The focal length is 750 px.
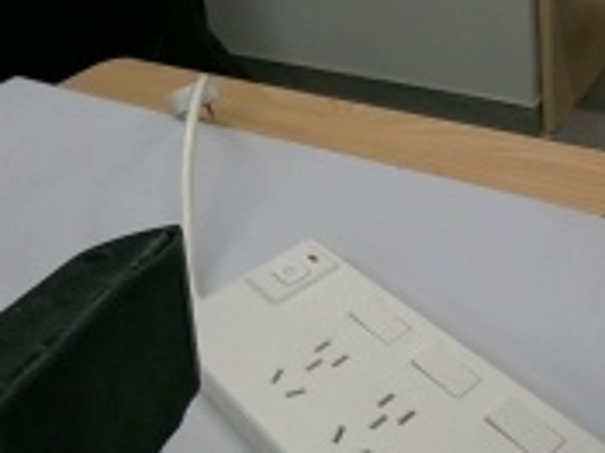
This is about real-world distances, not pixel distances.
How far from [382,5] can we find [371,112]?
1.15m

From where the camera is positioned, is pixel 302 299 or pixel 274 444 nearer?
pixel 274 444

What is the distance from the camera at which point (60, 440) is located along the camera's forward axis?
0.07 metres

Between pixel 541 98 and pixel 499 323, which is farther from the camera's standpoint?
pixel 541 98

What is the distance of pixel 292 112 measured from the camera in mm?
617

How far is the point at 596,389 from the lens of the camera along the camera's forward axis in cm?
30.9

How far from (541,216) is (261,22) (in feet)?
5.28

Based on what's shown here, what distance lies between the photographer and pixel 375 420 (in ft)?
0.97

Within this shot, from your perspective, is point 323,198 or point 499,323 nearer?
point 499,323

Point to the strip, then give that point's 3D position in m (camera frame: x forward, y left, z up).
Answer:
[406,444], at (0.282, -0.039, -0.082)

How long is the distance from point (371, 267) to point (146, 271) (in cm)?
32.8

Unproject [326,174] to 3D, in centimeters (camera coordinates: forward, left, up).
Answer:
(49.3, -1.7, 3.4)

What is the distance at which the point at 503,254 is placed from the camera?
15.46 inches

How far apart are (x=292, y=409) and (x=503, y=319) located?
0.369 feet

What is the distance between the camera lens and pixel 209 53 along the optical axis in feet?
5.43

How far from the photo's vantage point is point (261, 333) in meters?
0.35

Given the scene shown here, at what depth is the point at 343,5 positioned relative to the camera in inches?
67.97

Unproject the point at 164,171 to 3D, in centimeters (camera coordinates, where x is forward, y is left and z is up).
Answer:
(53.9, 8.9, 3.8)
